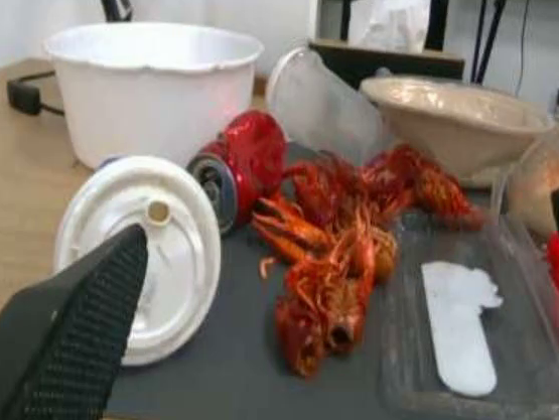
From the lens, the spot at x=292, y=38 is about 75 cm away.
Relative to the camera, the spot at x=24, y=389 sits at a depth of 7 cm.
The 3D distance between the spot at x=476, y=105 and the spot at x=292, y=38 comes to 31 cm.
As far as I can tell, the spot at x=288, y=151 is 55 cm from the camera.
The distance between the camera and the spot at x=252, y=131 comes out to 46 cm.
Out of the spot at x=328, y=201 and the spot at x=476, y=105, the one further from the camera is the spot at x=476, y=105.
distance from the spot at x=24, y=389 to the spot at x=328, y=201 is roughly 34 cm
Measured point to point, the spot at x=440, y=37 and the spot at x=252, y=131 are 228 cm apart.
